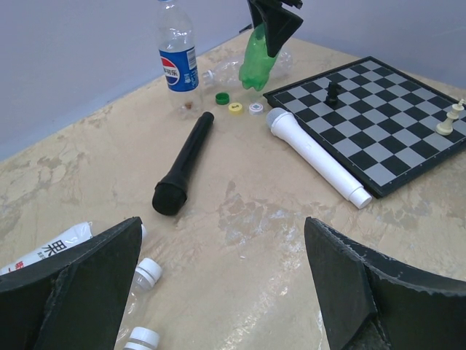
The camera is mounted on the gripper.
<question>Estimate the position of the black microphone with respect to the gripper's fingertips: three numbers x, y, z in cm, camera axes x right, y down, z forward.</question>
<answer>(-8.6, 0.3, 25.2)</answer>
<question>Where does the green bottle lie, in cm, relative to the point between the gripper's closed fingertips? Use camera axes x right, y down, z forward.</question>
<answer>(4.1, -22.5, 38.7)</answer>
